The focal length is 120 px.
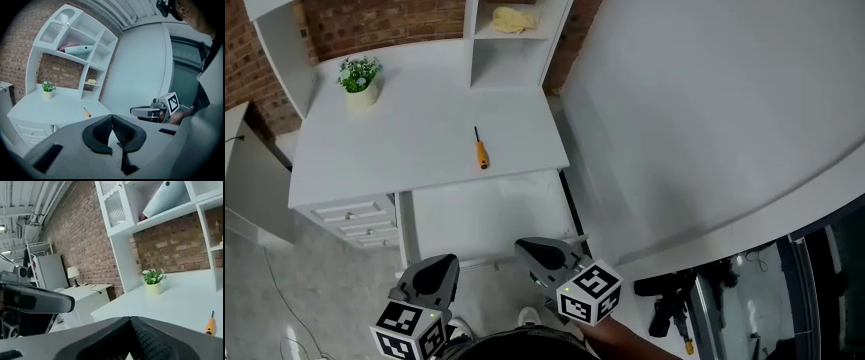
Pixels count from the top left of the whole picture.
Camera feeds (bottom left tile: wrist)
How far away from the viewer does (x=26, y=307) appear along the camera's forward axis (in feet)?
0.514

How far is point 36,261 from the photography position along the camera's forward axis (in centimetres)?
251.2

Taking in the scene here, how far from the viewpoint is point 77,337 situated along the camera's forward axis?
7.3 centimetres

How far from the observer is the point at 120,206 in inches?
34.01

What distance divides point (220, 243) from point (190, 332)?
0.677 meters

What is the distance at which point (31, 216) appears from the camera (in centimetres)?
298.9

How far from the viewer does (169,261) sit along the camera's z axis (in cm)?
99.7

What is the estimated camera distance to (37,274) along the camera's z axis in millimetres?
2727

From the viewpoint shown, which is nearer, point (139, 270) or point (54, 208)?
point (139, 270)

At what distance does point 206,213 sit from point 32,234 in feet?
16.247

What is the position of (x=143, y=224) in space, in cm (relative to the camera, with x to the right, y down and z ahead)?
(22.2, -33.0, 81.8)

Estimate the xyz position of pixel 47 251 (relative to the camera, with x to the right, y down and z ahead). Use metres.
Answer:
(-1.824, -0.508, 3.329)

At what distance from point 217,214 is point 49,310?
102.5 cm

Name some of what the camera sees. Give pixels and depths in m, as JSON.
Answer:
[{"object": "screwdriver", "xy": [210, 324], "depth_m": 0.343}]

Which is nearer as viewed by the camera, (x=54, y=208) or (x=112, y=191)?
(x=112, y=191)

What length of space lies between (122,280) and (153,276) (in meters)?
0.300

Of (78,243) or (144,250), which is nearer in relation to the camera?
(144,250)

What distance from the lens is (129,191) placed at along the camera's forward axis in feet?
2.588
